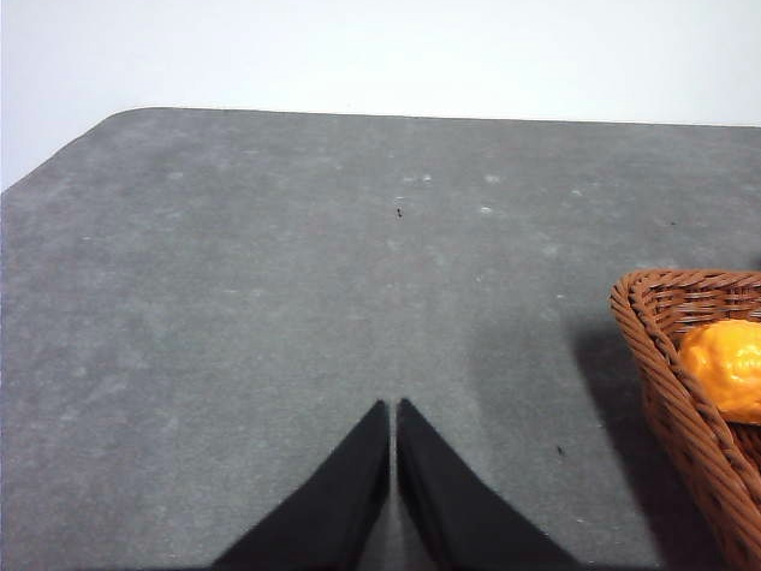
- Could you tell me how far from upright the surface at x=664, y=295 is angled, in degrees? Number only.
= 23
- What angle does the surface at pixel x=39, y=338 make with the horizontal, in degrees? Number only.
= 0
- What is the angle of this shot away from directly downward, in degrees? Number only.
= 56
